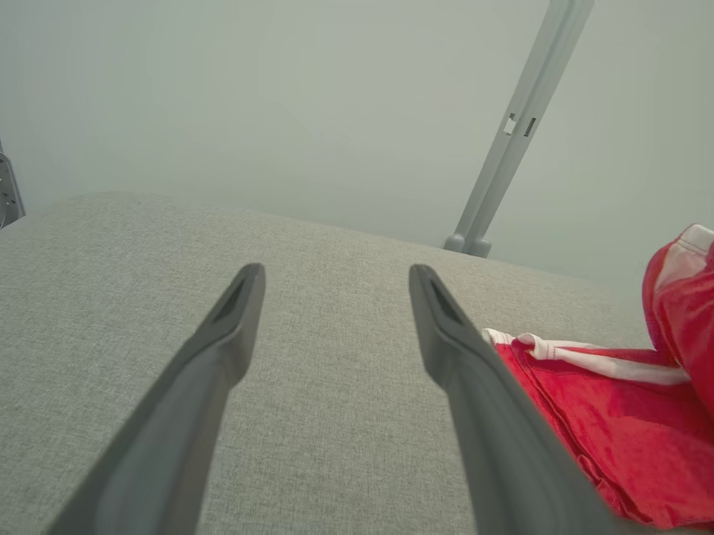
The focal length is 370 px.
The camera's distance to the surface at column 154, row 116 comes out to 56.9 cm.
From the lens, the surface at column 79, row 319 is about 23.5 cm away.
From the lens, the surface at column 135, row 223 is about 34.2 cm away.
